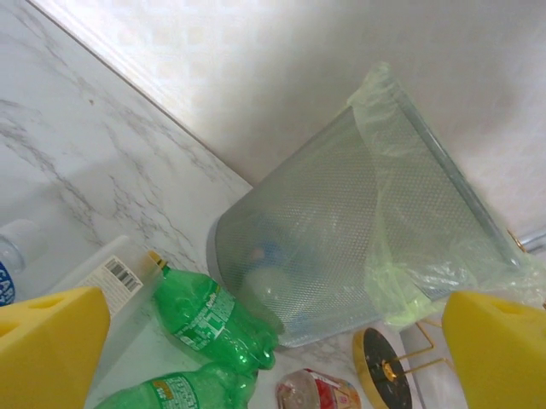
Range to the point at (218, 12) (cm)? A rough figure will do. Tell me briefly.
43cm from the camera.
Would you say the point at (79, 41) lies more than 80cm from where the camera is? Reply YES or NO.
NO
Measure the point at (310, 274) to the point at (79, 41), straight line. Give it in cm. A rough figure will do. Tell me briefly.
Around 44cm.
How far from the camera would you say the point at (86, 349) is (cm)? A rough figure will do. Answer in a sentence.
I'd estimate 9cm.
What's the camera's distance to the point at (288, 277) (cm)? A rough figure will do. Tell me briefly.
About 34cm from the camera.
